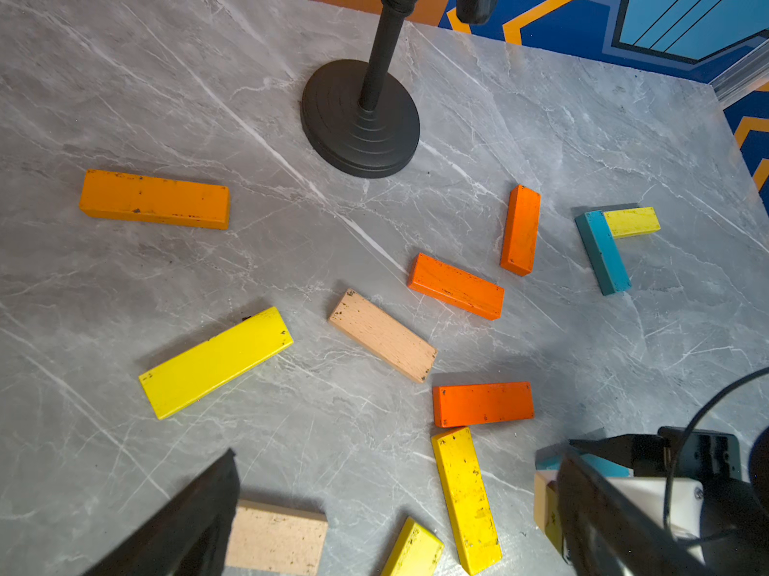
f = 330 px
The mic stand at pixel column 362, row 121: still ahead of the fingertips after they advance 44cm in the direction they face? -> no
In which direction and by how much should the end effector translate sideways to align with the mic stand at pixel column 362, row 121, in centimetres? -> left by 4cm
